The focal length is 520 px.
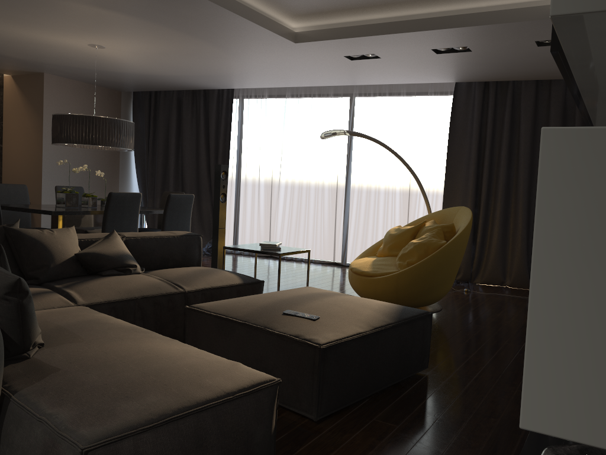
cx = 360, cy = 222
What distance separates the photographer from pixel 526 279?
6392 millimetres

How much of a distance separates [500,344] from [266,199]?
4.99 m

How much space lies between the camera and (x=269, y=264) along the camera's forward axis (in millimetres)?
7361

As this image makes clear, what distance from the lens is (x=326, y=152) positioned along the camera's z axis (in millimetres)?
7592

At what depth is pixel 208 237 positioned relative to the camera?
830 centimetres

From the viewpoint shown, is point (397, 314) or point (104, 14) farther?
point (104, 14)

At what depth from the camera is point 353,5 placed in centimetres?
449

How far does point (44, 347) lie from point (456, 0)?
3.78 metres

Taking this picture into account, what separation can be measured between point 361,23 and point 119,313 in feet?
11.0

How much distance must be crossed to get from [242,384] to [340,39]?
3.80m

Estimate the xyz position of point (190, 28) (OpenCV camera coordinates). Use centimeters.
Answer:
(-156, -178, 479)

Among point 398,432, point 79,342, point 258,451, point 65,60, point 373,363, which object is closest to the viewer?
point 258,451

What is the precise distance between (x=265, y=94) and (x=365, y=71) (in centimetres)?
239

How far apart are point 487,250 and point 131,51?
4786mm

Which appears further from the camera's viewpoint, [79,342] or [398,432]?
[398,432]

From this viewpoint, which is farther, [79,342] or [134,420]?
[79,342]

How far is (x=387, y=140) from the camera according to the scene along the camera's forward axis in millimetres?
7315

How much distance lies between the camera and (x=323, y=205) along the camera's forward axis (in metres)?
7.62

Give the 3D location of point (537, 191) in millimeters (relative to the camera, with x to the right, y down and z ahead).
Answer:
(77, -13, 227)

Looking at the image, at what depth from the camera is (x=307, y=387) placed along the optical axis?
94.9 inches

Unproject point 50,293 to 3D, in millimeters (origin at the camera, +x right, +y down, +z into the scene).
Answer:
(-1747, 401, 2931)

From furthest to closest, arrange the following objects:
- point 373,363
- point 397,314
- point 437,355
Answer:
1. point 437,355
2. point 397,314
3. point 373,363

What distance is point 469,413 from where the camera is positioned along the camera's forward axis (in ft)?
8.69
